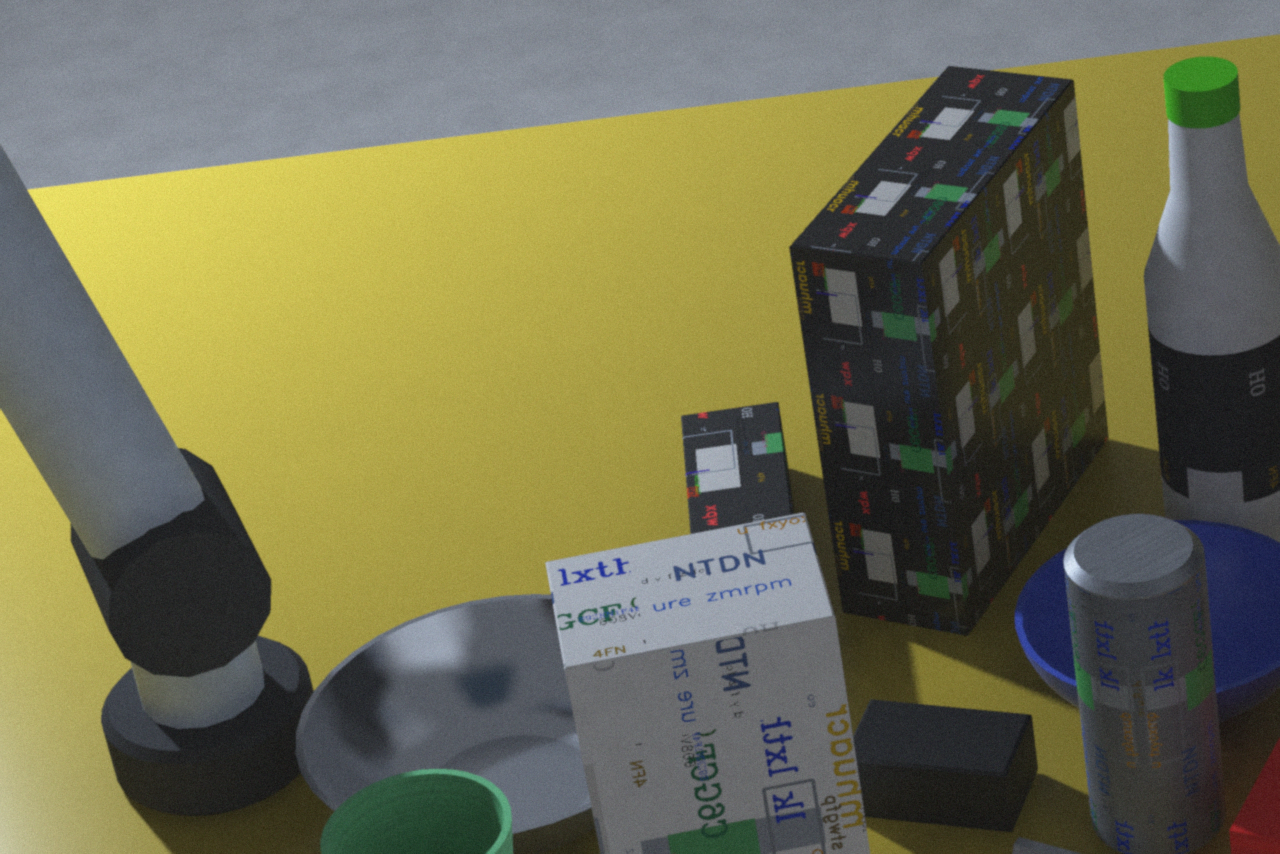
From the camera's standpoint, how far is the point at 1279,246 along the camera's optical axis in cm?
157.4

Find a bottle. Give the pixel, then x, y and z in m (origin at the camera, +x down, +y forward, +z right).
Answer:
[1214, 314], at (-0.046, 1.559, 0.237)

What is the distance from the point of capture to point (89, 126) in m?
3.879

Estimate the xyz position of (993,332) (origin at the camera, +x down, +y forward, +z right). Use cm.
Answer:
(-4.0, 160.0, 15.0)

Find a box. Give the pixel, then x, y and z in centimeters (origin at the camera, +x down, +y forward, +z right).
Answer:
(952, 346), at (-3.3, 156.4, 12.9)

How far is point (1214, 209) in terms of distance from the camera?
5.076 ft

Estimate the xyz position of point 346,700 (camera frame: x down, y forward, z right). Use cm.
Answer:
(11.5, 159.5, -12.4)

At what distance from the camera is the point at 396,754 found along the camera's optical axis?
62.86 inches

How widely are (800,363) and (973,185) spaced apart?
276 millimetres

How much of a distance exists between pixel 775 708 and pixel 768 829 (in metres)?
0.055

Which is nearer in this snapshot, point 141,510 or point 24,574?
point 141,510

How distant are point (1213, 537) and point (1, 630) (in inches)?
21.89

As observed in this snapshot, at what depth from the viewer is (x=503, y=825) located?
56.32 inches

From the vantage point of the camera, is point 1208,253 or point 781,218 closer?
point 1208,253

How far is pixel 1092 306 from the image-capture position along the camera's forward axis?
5.560 ft

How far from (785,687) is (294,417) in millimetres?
539

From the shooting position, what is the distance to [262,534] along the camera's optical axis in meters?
1.775

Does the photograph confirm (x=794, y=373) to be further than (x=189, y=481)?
Yes

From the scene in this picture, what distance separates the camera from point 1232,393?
157.9 centimetres
